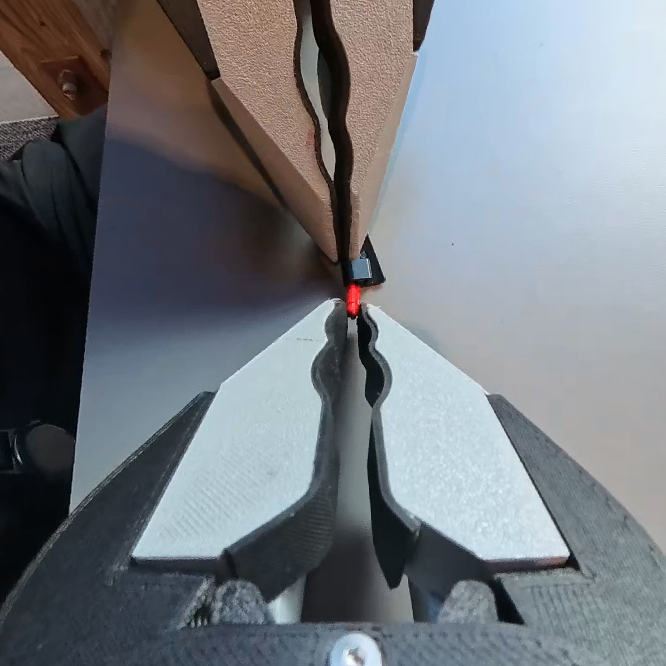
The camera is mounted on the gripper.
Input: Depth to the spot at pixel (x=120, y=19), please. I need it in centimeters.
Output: 21.6 centimeters.
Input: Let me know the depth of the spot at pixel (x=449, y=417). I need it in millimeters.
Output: 88 millimeters.
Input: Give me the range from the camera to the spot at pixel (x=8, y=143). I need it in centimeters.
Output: 113.5 centimeters.
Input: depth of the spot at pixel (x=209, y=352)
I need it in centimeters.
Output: 16.2 centimeters.
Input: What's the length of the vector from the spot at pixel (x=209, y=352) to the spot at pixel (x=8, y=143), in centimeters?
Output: 129.6 centimeters.
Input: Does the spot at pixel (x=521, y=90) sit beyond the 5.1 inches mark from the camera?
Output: Yes.
